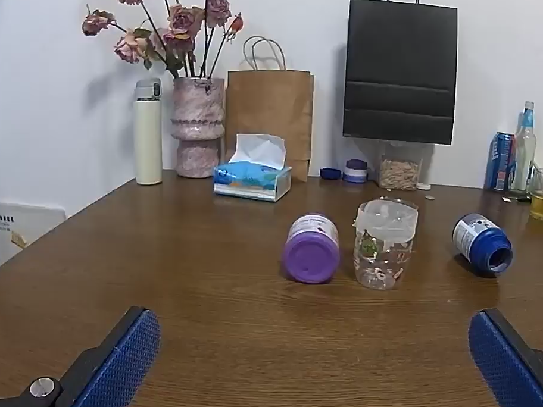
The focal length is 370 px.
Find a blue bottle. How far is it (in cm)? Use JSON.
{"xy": [483, 243], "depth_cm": 44.2}
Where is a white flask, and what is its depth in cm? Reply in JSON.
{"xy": [147, 132], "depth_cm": 73.4}
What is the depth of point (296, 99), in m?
0.85
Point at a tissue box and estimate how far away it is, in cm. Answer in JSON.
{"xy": [253, 176], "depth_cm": 69.7}
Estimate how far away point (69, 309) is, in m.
0.31
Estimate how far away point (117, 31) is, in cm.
82.3
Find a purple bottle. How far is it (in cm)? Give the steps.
Location: (311, 249)
Edges: (285, 241), (340, 257)
Span in pixels = √((340 − 285)² + (257 − 241)²) = 57 px
Real span ≈ 6.3 cm
Distance = focal length × real span ÷ span in pixels = 370 × 6.3 ÷ 57 = 40.9 cm
